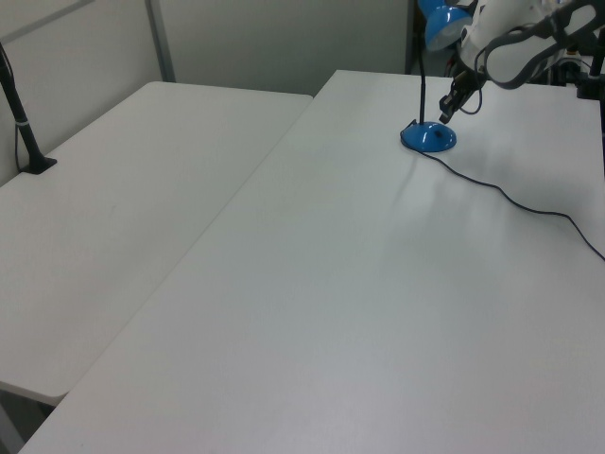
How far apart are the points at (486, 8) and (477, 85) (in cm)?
16.9
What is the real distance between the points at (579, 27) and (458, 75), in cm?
31.8
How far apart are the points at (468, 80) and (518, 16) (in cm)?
17.4
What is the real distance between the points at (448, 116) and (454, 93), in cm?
9.1
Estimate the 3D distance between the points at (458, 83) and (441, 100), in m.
0.049
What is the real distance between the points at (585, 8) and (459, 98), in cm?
38.1
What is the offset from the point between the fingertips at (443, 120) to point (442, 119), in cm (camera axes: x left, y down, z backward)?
0.6, 0.1, 1.5
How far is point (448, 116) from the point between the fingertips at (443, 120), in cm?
2.5
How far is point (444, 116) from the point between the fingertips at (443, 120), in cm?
2.6
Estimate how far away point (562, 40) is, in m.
0.982
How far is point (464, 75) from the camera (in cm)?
123.7
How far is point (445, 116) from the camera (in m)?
1.358
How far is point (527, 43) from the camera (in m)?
1.020
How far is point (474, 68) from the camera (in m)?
1.208
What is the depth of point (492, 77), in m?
1.089
